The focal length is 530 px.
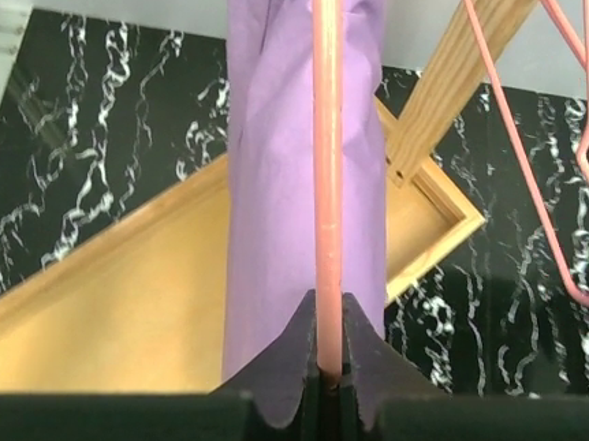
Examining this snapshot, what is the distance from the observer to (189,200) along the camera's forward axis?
23.38 inches

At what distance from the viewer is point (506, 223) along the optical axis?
0.65 metres

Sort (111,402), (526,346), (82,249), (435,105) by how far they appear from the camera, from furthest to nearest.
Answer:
(526,346), (82,249), (435,105), (111,402)

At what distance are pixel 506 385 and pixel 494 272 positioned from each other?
13.2cm

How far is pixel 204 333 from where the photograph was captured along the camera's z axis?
56.7cm

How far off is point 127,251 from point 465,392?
0.40m

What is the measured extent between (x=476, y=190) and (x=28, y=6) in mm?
605

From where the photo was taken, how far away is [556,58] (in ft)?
2.14

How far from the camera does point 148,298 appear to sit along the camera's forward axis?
576 millimetres

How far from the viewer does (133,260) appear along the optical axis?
0.59 meters

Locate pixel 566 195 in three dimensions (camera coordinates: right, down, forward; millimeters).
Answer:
(355, -32, 666)

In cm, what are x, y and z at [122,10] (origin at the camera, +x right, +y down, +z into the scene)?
(-21.1, -25.9, 68.2)

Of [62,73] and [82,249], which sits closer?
[82,249]

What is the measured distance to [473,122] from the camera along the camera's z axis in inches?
27.26

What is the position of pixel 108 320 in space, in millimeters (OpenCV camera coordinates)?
(-191, 103, 565)

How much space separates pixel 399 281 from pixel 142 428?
53.7 centimetres

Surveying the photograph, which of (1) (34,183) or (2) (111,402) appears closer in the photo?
(2) (111,402)

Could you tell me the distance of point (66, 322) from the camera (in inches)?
22.09

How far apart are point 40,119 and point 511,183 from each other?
577 millimetres

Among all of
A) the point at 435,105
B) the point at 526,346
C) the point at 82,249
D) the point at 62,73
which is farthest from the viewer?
the point at 62,73

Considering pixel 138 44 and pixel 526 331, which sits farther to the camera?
pixel 138 44

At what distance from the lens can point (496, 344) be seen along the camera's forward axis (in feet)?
1.94

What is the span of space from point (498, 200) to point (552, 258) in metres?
0.10
